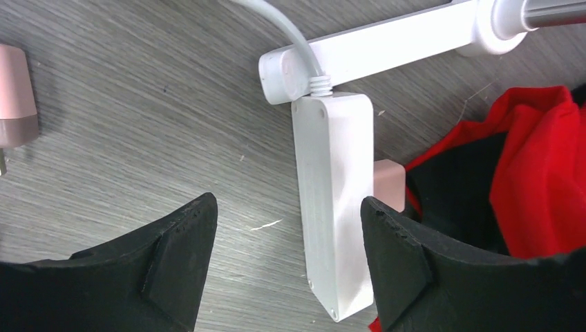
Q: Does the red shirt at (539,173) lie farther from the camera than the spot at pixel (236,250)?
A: no
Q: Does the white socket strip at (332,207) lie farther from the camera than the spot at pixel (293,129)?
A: no
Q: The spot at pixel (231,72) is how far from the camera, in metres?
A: approximately 0.183 metres
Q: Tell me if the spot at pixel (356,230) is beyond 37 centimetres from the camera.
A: no
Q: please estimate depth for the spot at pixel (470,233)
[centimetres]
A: approximately 24.1 centimetres
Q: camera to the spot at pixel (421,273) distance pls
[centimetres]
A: approximately 8.0 centimetres
